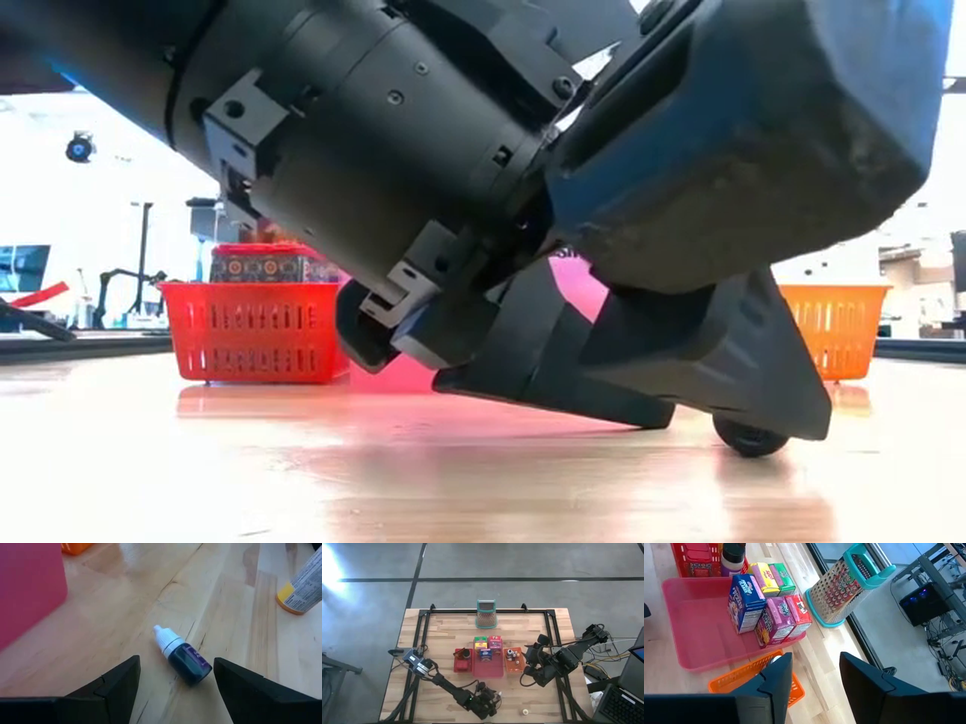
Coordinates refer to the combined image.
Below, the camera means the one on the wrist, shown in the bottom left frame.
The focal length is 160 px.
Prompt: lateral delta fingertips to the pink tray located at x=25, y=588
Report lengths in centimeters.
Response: That's 9.1 cm left.

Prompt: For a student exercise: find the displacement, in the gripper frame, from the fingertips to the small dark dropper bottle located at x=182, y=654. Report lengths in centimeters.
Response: It's 0.3 cm right, 0.8 cm up and 0.3 cm back.

